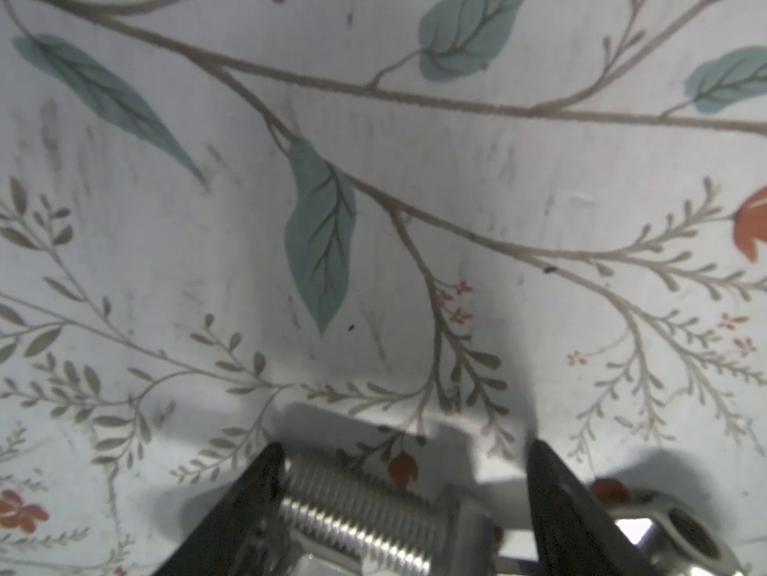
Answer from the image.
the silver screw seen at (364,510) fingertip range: 1.3 centimeters
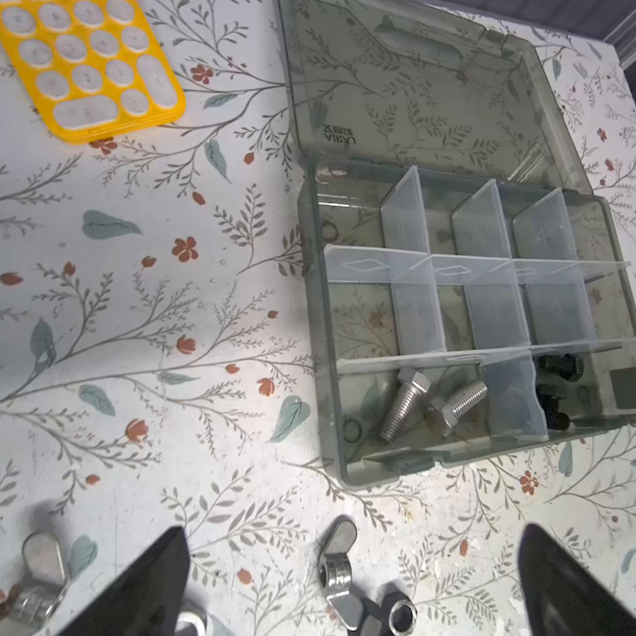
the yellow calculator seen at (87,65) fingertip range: 30.3 centimeters
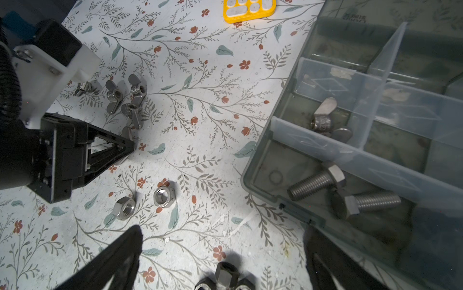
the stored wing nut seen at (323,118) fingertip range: 15.5 centimeters
